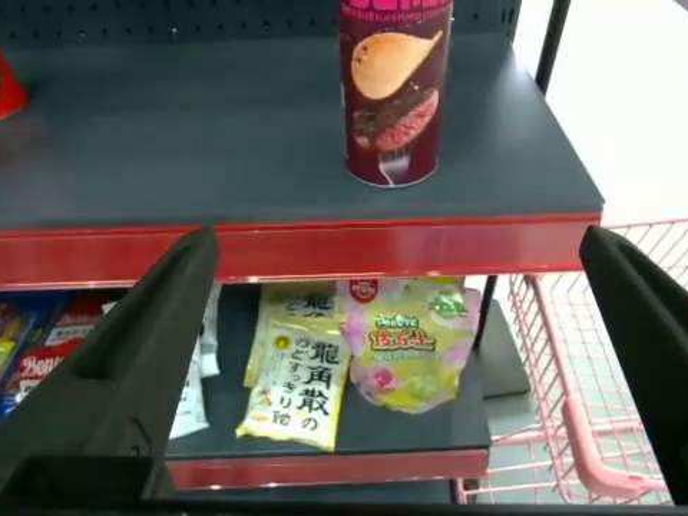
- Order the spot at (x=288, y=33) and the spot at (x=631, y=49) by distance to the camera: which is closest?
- The spot at (x=288, y=33)
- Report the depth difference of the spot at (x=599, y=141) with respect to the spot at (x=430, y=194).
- 65.9in
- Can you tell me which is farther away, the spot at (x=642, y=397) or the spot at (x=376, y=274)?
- The spot at (x=376, y=274)
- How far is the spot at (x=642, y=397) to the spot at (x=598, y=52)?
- 115.2in
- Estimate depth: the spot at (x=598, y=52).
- 97.0in
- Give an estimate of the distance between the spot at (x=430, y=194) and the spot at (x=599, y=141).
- 79.6in
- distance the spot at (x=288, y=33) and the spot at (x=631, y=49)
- 105.5in
